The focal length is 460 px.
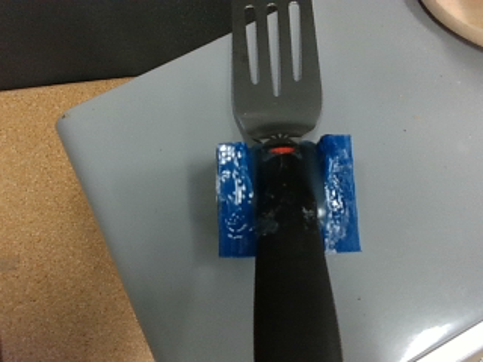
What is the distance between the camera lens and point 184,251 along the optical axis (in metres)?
0.202

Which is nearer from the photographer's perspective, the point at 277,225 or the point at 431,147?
the point at 277,225

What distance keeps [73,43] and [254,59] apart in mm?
314

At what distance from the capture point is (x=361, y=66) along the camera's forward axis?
228mm

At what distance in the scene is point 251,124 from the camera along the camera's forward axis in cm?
21.4

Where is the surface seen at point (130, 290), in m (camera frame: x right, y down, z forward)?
(-0.052, 0.048, 0.203)

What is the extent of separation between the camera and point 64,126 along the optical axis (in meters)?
0.229

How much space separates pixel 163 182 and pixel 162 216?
17 millimetres

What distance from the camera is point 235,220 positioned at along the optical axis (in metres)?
0.161

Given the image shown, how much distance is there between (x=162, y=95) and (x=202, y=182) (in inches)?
1.98

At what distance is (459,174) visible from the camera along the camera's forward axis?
0.207 metres

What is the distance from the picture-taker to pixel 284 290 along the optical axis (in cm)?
13.6

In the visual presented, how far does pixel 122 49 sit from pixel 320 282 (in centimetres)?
42.0

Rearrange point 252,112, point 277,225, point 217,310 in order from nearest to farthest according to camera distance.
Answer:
1. point 277,225
2. point 217,310
3. point 252,112

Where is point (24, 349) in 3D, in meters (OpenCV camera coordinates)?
(-0.208, 0.157, 0.430)

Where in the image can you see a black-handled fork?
[278,91]

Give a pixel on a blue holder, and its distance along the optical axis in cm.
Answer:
(230,197), 16.2 cm

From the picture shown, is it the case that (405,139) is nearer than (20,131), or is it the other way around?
(405,139)

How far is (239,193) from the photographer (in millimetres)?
162
